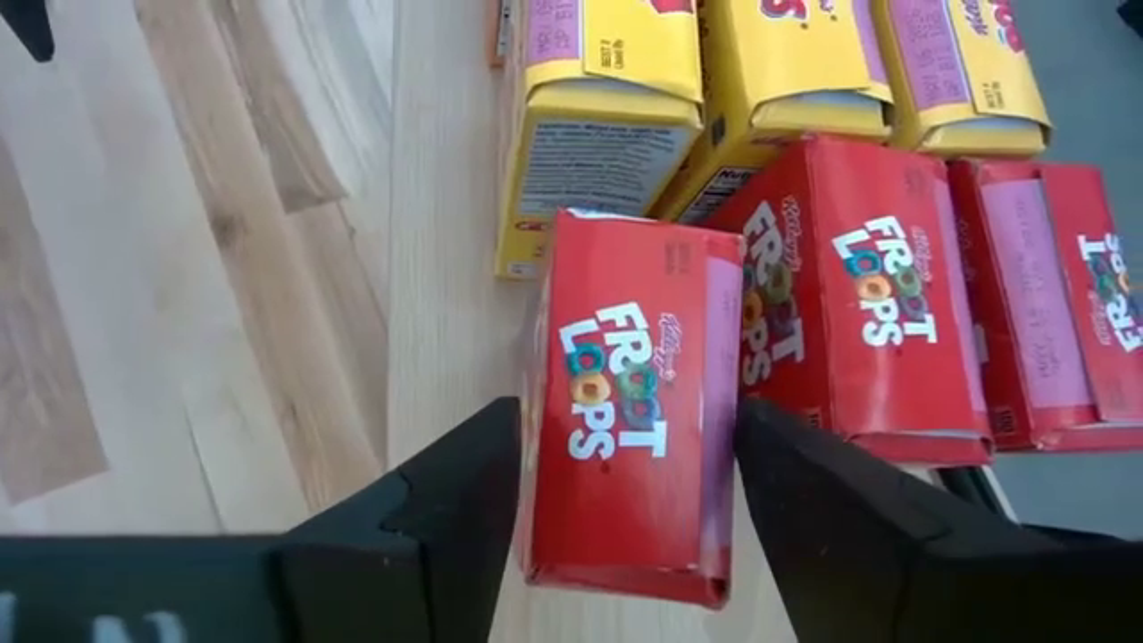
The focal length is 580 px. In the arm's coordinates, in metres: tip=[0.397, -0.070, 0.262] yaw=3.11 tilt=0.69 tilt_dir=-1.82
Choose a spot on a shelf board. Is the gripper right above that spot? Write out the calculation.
Shelf board: at (445, 268)
Where the gripper would land: (634, 423)
Gap right in the picture ≈ -0.044 m
Gap up in the picture ≈ 0.076 m
Picture right, in the arm's axes = (cos(yaw), sin(yaw)) = (cos(3.11), sin(3.11)) = (-1.000, 0.032)
Picture up, in the arm's axes = (-sin(yaw), cos(yaw)) = (-0.032, -1.000)
Move = gap right × picture right + gap up × picture up = -0.044 × (-1.000, 0.032) + 0.076 × (-0.032, -1.000) = (0.042, -0.077) m
Target = tip + move = (0.397, -0.070) + (0.042, -0.077) = (0.439, -0.147) m
Length of the move = √(0.042² + (-0.077)²) = 0.088 m
Lined up (within 0.02 m)? 0.088 ≥ 0.02, so no
